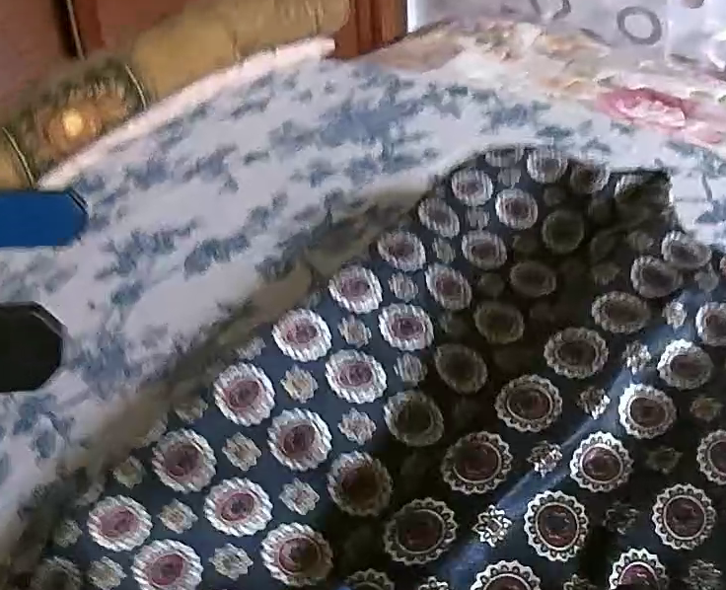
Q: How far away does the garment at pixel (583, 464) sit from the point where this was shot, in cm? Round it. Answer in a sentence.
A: The camera sees the garment at pixel (583, 464) at a depth of 15 cm.
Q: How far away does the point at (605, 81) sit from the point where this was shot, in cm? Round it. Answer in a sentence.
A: The camera sees the point at (605, 81) at a depth of 116 cm.
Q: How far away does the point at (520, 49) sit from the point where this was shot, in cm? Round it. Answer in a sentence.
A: The camera sees the point at (520, 49) at a depth of 127 cm.
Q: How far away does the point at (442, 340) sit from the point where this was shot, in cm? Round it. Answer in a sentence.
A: The camera sees the point at (442, 340) at a depth of 19 cm.
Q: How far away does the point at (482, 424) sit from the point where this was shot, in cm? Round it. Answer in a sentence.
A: The camera sees the point at (482, 424) at a depth of 16 cm.
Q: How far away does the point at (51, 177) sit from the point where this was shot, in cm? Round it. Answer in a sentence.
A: The camera sees the point at (51, 177) at a depth of 34 cm.
